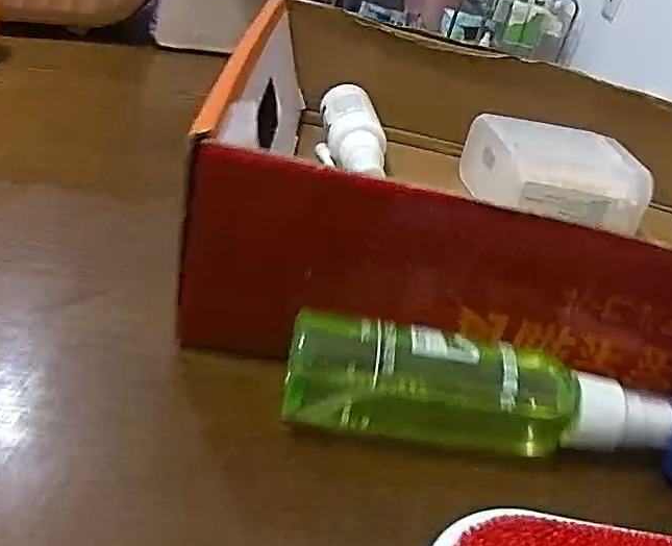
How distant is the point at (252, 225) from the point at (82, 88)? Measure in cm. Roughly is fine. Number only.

27

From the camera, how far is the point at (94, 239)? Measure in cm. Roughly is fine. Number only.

30

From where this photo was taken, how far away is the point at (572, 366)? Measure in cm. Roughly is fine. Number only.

25

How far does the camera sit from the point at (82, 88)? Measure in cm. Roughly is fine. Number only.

44

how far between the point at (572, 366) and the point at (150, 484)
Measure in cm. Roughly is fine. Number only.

14

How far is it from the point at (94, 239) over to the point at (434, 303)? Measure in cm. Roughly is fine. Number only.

14

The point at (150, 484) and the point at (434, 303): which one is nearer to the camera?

point at (150, 484)

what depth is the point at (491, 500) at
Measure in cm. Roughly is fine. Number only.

22

